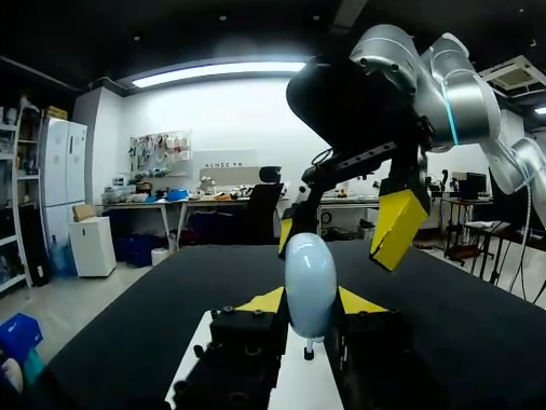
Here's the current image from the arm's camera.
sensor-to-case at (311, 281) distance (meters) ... 0.1
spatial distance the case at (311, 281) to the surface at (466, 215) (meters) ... 3.5
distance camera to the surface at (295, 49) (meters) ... 2.7
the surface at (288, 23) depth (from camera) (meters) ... 2.4
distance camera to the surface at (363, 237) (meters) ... 2.8
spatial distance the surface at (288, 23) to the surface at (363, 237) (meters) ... 3.1
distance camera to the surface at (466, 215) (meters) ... 2.3
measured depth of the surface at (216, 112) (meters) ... 3.0
